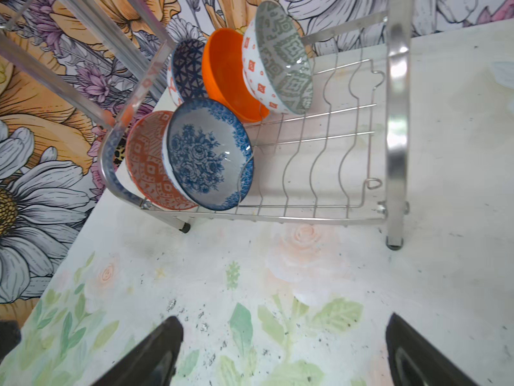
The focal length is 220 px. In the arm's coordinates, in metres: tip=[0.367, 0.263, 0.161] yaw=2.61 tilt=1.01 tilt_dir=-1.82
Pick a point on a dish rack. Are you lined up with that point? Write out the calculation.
Dish rack: at (396, 133)
Going straight down, the gripper lands at: (341, 326)
Gap right in the image ≈ 0.066 m
Gap up in the image ≈ 0.090 m
Image right, in the arm's axes = (cos(yaw), sin(yaw)) = (cos(2.61), sin(2.61)) = (-0.862, 0.507)
Image up, in the arm's axes = (-sin(yaw), cos(yaw)) = (-0.507, -0.862)
Move = gap right × image right + gap up × image up = 0.066 × (-0.862, 0.507) + 0.090 × (-0.507, -0.862) = (-0.103, -0.044) m
Target = tip + move = (0.367, 0.263) + (-0.103, -0.044) = (0.264, 0.219) m
Length of the move = √((-0.103)² + (-0.044)²) = 0.112 m
Lined up (within 0.02 m)? 0.112 ≥ 0.02, so no
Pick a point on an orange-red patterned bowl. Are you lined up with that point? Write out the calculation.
Orange-red patterned bowl: at (143, 160)
Going straight down, the gripper lands at: (341, 326)
Gap right in the image ≈ -0.213 m
Gap up in the image ≈ 0.182 m
Image right, in the arm's axes = (cos(yaw), sin(yaw)) = (cos(2.61), sin(2.61)) = (-0.862, 0.507)
Image up, in the arm's axes = (-sin(yaw), cos(yaw)) = (-0.507, -0.862)
Move = gap right × image right + gap up × image up = -0.213 × (-0.862, 0.507) + 0.182 × (-0.507, -0.862) = (0.091, -0.265) m
Target = tip + move = (0.367, 0.263) + (0.091, -0.265) = (0.458, -0.002) m
Length of the move = √(0.091² + (-0.265)²) = 0.280 m
Lined up (within 0.02 m)? 0.280 ≥ 0.02, so no
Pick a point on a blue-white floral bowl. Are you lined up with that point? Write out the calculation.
Blue-white floral bowl: at (207, 156)
Going straight down, the gripper lands at: (341, 326)
Gap right in the image ≈ -0.139 m
Gap up in the image ≈ 0.189 m
Image right, in the arm's axes = (cos(yaw), sin(yaw)) = (cos(2.61), sin(2.61)) = (-0.862, 0.507)
Image up, in the arm's axes = (-sin(yaw), cos(yaw)) = (-0.507, -0.862)
Move = gap right × image right + gap up × image up = -0.139 × (-0.862, 0.507) + 0.189 × (-0.507, -0.862) = (0.024, -0.233) m
Target = tip + move = (0.367, 0.263) + (0.024, -0.233) = (0.391, 0.030) m
Length of the move = √(0.024² + (-0.233)²) = 0.234 m
Lined up (within 0.02 m)? 0.234 ≥ 0.02, so no
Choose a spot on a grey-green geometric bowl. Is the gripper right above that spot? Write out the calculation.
Grey-green geometric bowl: at (281, 60)
Going straight down, the gripper lands at: (341, 326)
Gap right in the image ≈ -0.029 m
Gap up in the image ≈ 0.312 m
Image right, in the arm's axes = (cos(yaw), sin(yaw)) = (cos(2.61), sin(2.61)) = (-0.862, 0.507)
Image up, in the arm's axes = (-sin(yaw), cos(yaw)) = (-0.507, -0.862)
Move = gap right × image right + gap up × image up = -0.029 × (-0.862, 0.507) + 0.312 × (-0.507, -0.862) = (-0.133, -0.284) m
Target = tip + move = (0.367, 0.263) + (-0.133, -0.284) = (0.234, -0.021) m
Length of the move = √((-0.133)² + (-0.284)²) = 0.314 m
Lined up (within 0.02 m)? 0.314 ≥ 0.02, so no
